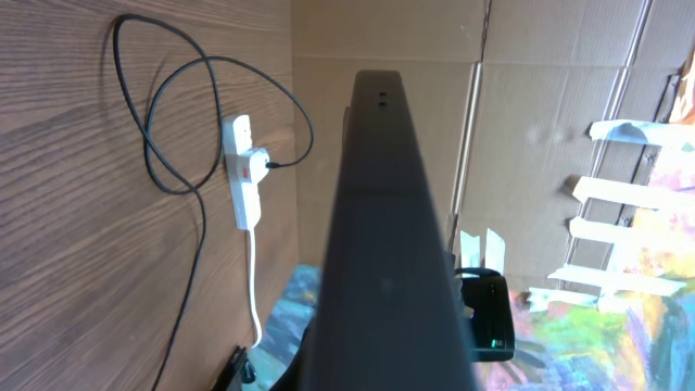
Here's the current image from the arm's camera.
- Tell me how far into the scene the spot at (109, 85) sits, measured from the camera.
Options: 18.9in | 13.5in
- 13.5in
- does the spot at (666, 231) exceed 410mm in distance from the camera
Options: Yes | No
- Yes
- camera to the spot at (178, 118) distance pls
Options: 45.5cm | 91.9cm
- 45.5cm
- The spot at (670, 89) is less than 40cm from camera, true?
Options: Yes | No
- No
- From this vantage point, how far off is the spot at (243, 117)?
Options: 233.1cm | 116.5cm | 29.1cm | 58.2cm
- 58.2cm
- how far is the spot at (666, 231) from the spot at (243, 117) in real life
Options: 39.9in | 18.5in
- 39.9in
